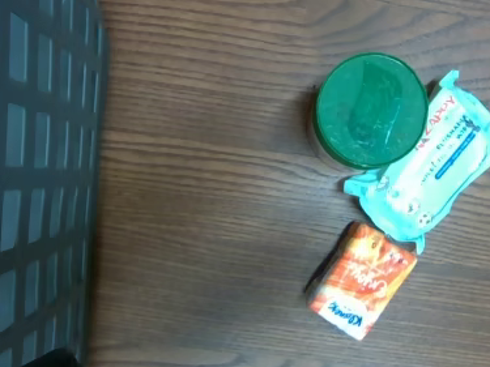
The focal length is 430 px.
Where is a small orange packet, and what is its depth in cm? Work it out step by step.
Pixel: (371, 265)
Endpoints: (330, 322), (386, 239)
Apparent size = √((386 − 330)² + (322 − 239)²) = 100 px
Physical size ≈ 7.3 cm
Distance from the camera = focal length × physical size ÷ apparent size = 430 × 7.3 ÷ 100 = 31.4 cm
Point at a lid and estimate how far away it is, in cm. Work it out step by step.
Pixel: (371, 110)
Endpoints: (353, 166), (389, 56)
Apparent size = √((389 − 353)² + (166 − 56)²) = 116 px
Physical size ≈ 6.4 cm
Distance from the camera = focal length × physical size ÷ apparent size = 430 × 6.4 ÷ 116 = 23.7 cm
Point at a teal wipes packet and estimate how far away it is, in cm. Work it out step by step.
Pixel: (405, 191)
Endpoints: (376, 225), (480, 103)
Apparent size = √((480 − 376)² + (225 − 103)²) = 160 px
Physical size ≈ 11.7 cm
Distance from the camera = focal length × physical size ÷ apparent size = 430 × 11.7 ÷ 160 = 31.4 cm
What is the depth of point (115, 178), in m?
0.321
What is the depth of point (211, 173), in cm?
32.5
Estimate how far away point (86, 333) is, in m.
0.319
